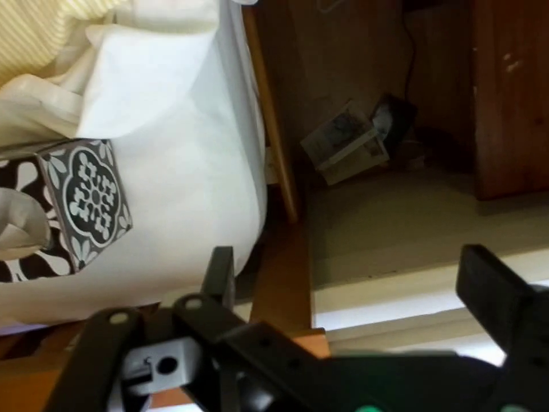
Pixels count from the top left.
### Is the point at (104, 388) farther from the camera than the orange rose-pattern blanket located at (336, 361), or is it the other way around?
Can't see any orange rose-pattern blanket.

### Out of the point at (324, 225) and the white-sheeted bed located at (182, 189), which one is the farther away?
point at (324, 225)

